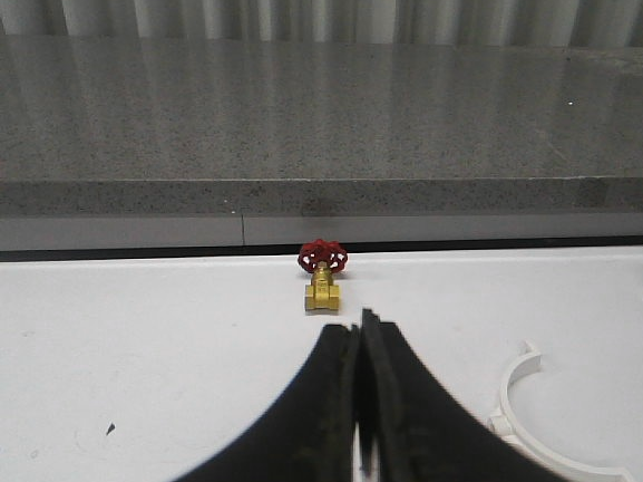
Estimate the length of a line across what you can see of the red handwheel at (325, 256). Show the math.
Actual size ≈ 4.9 cm
Endpoints: (299, 256), (347, 256)
Size in pixels = 347 - 299 = 48 px
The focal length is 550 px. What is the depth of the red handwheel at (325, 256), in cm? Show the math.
Depth = focal length * actual size / size in pixels = 550 * 4.9 / 48 = 56.1 cm
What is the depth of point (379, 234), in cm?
61.8
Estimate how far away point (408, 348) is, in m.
0.106
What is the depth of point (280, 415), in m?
0.083
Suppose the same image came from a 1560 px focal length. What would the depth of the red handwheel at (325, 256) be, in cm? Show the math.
Depth = focal length * actual size / size in pixels = 1560 * 4.9 / 48 = 159.3 cm
